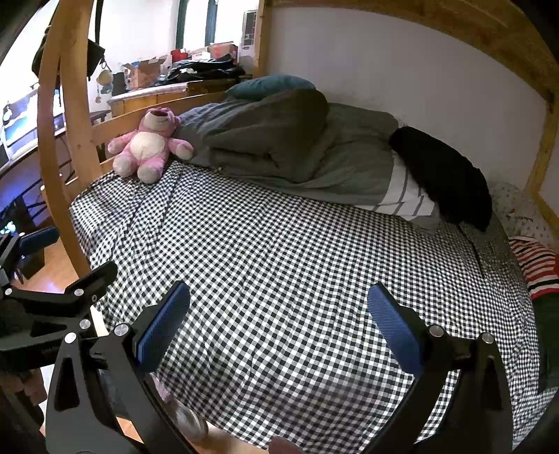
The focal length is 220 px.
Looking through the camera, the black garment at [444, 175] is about 51.3 centimetres away.
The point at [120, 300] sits 31.0 centimetres from the camera.
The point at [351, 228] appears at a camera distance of 50.4 centimetres.
